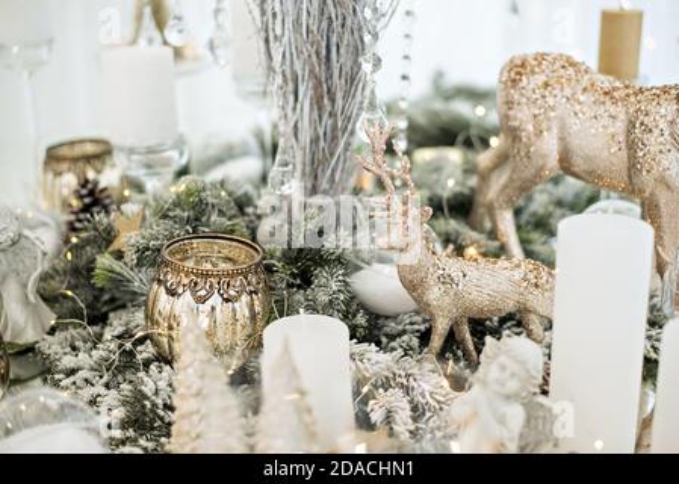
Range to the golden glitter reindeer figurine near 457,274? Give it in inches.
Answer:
52.1 in
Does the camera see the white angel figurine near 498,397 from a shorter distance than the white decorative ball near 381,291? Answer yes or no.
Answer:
yes
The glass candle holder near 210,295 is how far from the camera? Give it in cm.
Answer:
131.3 cm
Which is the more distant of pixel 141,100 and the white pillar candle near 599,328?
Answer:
pixel 141,100
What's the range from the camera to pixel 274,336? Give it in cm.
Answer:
122.0 cm
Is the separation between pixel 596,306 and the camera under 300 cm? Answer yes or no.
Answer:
yes
